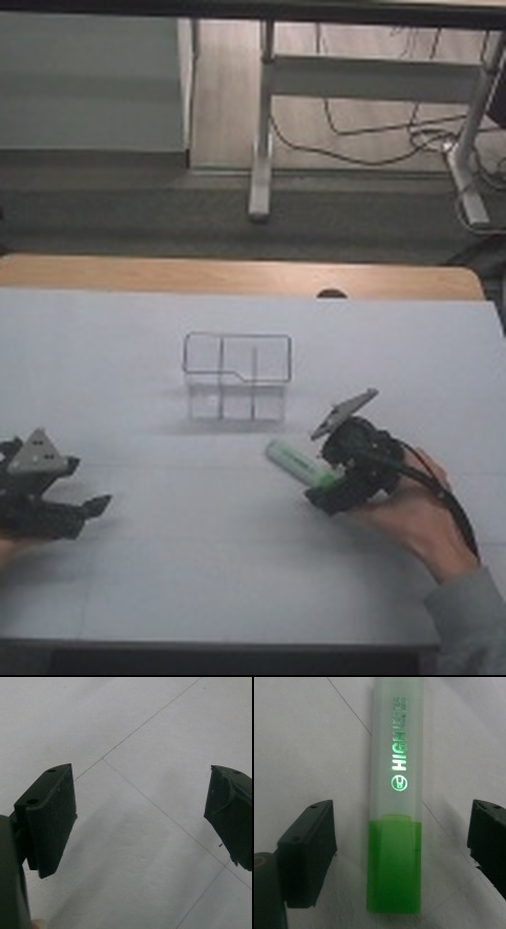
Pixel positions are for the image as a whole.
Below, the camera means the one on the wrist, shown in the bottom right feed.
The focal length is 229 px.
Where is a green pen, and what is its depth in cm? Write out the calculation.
Location: (396, 813)
Edges: (369, 795), (421, 796)
Size in the image = sqrt((421 - 369)**2 + (796 - 795)**2) = 52 px
True size ~ 2.3 cm
Depth = focal length * true size / size in the image = 229 * 2.3 / 52 = 10.1 cm
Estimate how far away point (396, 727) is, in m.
0.106
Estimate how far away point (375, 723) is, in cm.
11.0
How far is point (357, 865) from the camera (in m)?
0.111
